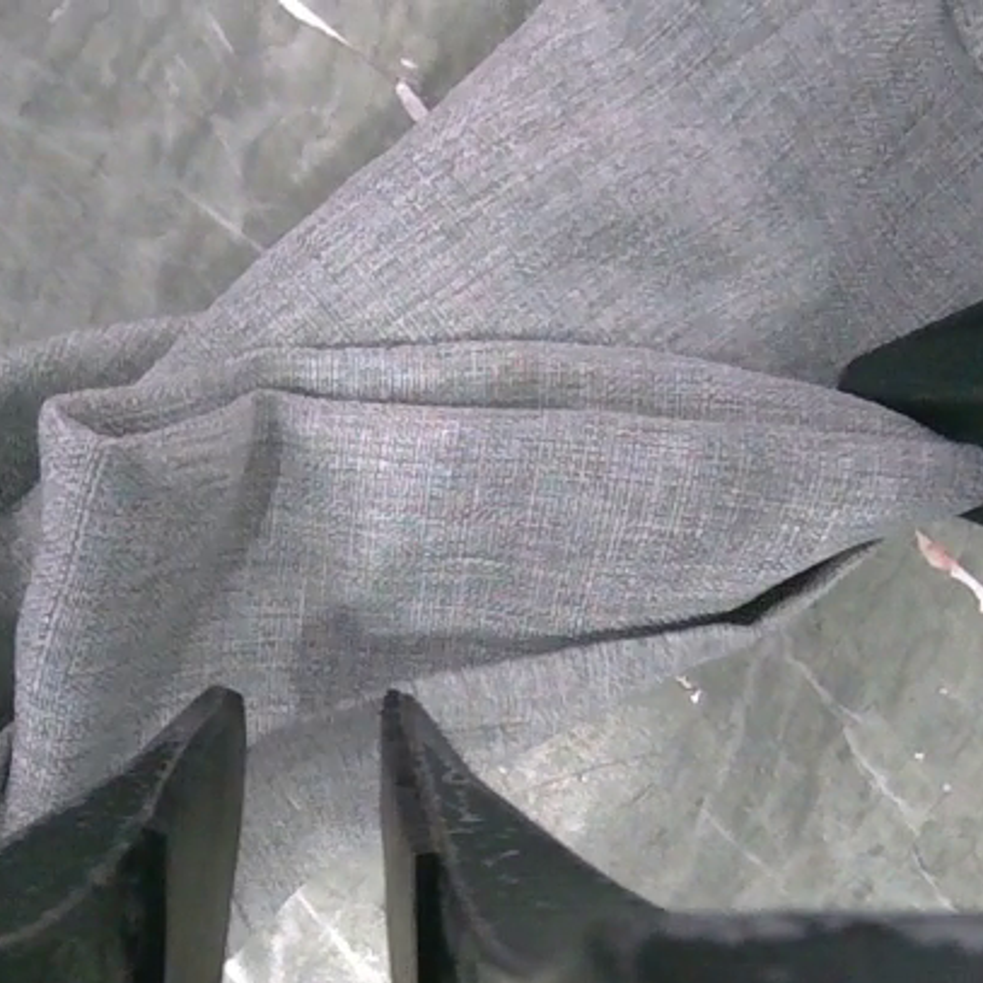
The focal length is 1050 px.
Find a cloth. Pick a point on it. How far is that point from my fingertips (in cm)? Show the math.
Where the fingertips would meet: pixel (309, 708), depth: about 14.9 cm
Cloth: pixel (486, 469), depth: about 15.7 cm
Forward = object depth - fingertip depth = 15.7 - 14.9 = 0.8 cm
Right of the fingertips: about 2.6 cm
Down from the fingertips: about -3.5 cm
Straight-line distance = sqrt(forward^2 + right^2 + down^2) = sqrt(0.8^2 + 2.6^2 + (-3.5)^2) = 4.4 cm
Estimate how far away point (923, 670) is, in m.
0.201
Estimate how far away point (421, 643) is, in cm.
17.2
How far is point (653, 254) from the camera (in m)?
0.171
